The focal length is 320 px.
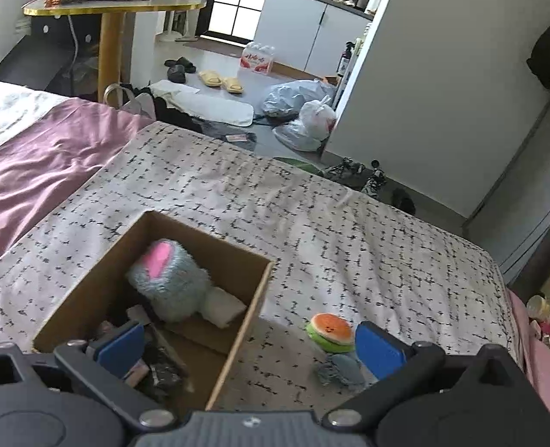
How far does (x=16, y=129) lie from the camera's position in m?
0.520

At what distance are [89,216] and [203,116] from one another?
1.281m

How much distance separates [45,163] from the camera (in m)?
0.475

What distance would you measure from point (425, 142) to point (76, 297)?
1.568 meters

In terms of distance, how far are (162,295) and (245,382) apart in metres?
0.133

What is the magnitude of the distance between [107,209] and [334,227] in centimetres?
37.7

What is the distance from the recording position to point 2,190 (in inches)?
15.83

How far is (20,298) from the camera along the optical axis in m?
0.289

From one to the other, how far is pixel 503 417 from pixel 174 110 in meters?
1.626

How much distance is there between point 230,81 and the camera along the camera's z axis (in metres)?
1.969

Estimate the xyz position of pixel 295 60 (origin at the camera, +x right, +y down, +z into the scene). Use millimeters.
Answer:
(186, -1334, 2400)

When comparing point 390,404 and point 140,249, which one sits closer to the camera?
point 390,404

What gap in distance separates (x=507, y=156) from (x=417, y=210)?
0.594 m

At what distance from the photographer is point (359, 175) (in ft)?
4.877

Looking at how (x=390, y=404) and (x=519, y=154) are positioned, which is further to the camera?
(x=519, y=154)

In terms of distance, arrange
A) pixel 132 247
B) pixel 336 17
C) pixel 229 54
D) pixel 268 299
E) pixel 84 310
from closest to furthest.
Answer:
pixel 84 310
pixel 132 247
pixel 268 299
pixel 336 17
pixel 229 54

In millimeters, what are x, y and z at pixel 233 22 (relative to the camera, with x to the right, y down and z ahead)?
(-367, -1985, 2706)

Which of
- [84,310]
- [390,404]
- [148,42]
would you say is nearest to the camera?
[390,404]

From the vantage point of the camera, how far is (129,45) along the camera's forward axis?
136.2 cm

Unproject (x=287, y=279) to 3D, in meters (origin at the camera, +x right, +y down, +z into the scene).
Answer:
(0.018, 0.079, 0.448)

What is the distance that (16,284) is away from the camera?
29.9cm

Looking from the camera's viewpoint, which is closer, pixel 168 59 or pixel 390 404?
pixel 390 404

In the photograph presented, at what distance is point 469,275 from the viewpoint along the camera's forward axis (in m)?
0.558
